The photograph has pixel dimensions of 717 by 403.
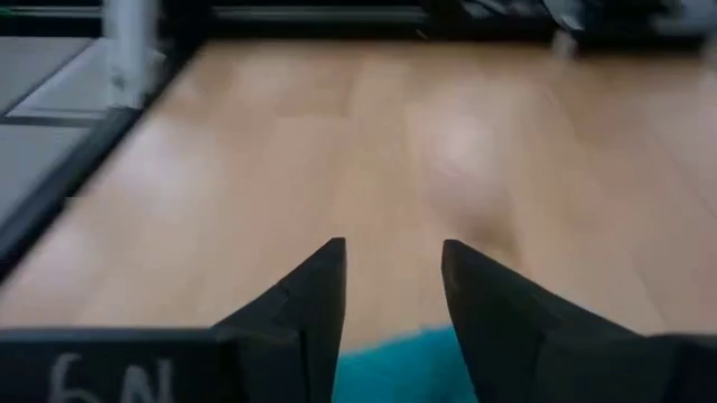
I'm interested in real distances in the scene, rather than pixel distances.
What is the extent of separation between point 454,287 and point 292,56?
27.2 cm

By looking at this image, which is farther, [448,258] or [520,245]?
[520,245]

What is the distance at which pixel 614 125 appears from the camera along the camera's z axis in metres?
0.230

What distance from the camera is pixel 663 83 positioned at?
0.264 meters

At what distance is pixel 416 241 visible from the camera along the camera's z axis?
17.4cm

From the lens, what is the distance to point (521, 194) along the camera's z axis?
19.3cm

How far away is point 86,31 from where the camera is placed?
325 millimetres

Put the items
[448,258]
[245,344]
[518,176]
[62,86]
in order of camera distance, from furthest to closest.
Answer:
1. [62,86]
2. [518,176]
3. [448,258]
4. [245,344]

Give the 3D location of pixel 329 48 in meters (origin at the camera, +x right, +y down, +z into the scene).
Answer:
(-0.027, -0.132, 0.315)

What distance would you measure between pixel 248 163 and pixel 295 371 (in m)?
0.170

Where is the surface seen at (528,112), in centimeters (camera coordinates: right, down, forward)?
(11.2, -6.0, 24.2)

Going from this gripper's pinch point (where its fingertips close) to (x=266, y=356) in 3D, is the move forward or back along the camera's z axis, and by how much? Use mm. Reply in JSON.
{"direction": "back", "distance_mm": 62}

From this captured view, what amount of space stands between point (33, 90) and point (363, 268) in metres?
0.299

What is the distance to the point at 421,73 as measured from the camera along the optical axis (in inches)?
11.11

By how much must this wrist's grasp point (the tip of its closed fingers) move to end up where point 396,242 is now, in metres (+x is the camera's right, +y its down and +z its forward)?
(0.006, 0.001, 0.064)

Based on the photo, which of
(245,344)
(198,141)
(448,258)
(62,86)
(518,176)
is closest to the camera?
(245,344)

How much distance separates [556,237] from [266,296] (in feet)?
0.491

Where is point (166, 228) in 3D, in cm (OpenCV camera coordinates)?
(-9.9, 1.4, 18.4)

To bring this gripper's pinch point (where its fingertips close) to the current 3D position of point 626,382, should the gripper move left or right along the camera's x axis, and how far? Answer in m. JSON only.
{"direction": "right", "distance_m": 0.021}

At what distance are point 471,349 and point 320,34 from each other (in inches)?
11.96

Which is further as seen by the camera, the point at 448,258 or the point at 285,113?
the point at 285,113

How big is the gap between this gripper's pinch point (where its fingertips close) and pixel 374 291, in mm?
51

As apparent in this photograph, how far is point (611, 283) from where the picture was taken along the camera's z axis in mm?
155

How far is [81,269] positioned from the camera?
0.169 m

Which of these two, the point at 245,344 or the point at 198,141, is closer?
the point at 245,344

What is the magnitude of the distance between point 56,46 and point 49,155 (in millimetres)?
169

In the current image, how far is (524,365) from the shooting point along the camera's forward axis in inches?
2.47
